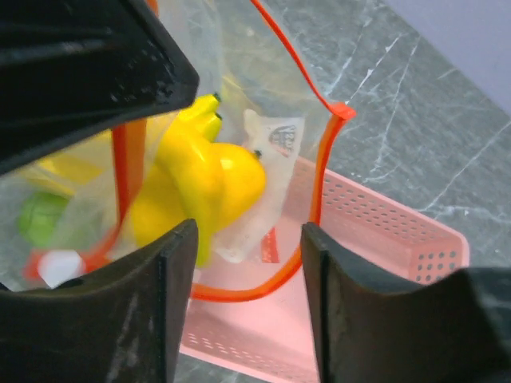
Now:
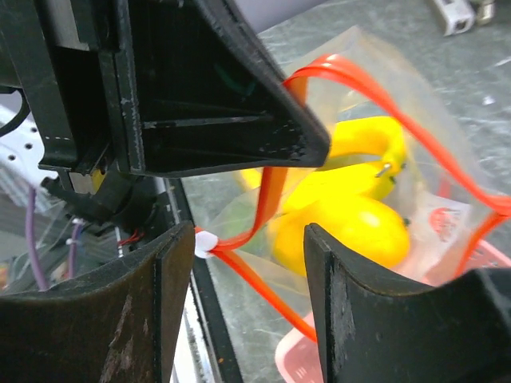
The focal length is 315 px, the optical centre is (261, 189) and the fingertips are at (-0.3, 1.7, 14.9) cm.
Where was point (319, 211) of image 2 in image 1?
[174, 169]
